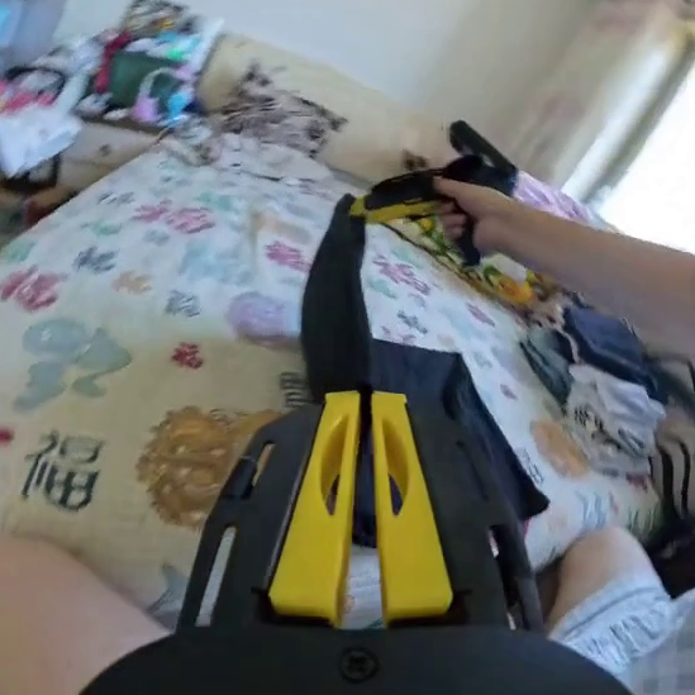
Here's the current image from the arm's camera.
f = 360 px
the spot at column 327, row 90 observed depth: 1637 millimeters
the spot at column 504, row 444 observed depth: 527 millimeters
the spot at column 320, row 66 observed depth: 1590 millimeters
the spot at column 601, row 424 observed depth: 652 millimeters
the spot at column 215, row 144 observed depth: 1265 millimeters
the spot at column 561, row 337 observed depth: 932 millimeters
